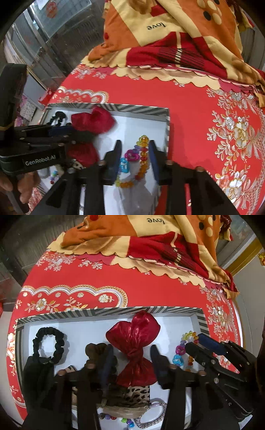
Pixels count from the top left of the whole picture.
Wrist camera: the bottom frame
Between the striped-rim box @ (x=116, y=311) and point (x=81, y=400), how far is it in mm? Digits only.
108
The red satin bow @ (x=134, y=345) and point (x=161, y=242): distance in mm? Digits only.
290
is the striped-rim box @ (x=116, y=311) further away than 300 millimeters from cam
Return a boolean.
False
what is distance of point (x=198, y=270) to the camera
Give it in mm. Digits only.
239
